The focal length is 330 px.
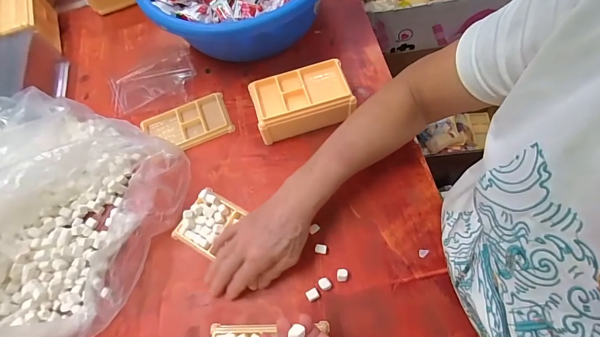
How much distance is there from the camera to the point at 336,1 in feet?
2.00

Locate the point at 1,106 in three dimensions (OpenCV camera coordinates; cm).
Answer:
(-43.3, -9.0, 47.5)

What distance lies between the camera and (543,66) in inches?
8.94

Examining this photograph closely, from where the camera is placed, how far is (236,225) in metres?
0.41

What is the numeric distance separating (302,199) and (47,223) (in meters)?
0.36

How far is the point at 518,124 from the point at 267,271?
28.3cm

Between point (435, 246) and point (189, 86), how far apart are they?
444 millimetres

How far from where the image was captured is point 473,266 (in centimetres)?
31.6

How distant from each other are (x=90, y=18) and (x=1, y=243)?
46.6cm

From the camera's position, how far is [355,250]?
41.4cm

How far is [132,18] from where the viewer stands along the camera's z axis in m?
0.65

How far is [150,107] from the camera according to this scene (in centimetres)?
54.7

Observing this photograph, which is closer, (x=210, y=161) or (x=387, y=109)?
(x=387, y=109)

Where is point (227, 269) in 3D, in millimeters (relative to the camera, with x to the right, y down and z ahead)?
(-86, 120, 386)

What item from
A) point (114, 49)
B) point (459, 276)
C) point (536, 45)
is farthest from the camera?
point (114, 49)

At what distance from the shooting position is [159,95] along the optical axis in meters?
0.56

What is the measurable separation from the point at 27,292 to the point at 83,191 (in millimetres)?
138

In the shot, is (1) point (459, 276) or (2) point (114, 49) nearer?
(1) point (459, 276)

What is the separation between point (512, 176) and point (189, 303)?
1.234 feet

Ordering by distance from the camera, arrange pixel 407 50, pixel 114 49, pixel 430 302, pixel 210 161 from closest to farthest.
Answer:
1. pixel 430 302
2. pixel 210 161
3. pixel 114 49
4. pixel 407 50

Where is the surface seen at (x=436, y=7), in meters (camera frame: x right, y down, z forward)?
(0.311, -0.367, 0.746)

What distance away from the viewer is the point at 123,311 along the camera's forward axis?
41.1 centimetres

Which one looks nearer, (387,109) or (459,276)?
(459,276)
